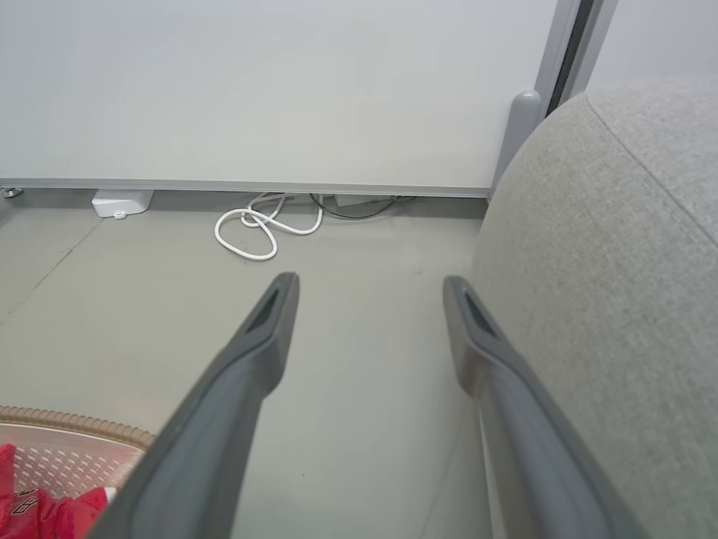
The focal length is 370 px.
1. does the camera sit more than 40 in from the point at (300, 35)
no
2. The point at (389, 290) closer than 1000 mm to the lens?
yes
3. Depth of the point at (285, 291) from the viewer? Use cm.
9.6 cm
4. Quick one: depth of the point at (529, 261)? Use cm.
22.8 cm
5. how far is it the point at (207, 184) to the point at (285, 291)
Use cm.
64.4 cm
